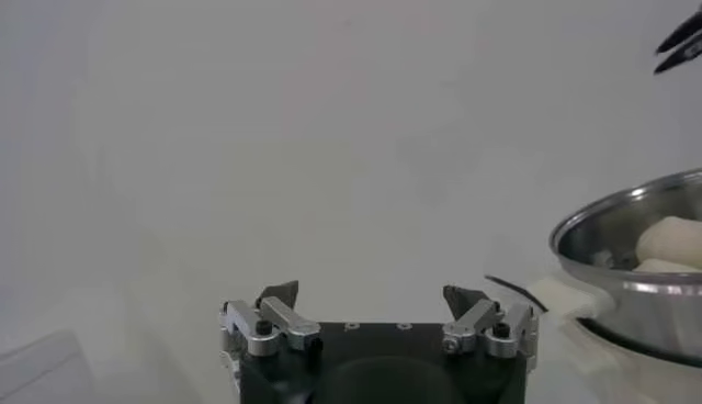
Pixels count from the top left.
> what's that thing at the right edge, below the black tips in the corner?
it's a round, shiny metal pot with some pale, rounded items inside.
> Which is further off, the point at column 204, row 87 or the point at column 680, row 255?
point at column 204, row 87
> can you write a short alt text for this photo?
a robot gripper over a pale surface, with a shiny metal pot on the right.
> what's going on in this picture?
a black and silver gripper is at the bottom of a mostly blank, pale scene, with a metal pot holding pale items on the right and two dark pointed tips in the top right corner.
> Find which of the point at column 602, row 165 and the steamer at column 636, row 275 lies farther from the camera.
point at column 602, row 165
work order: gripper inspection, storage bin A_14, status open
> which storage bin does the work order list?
the work order lists storage bin A_14.
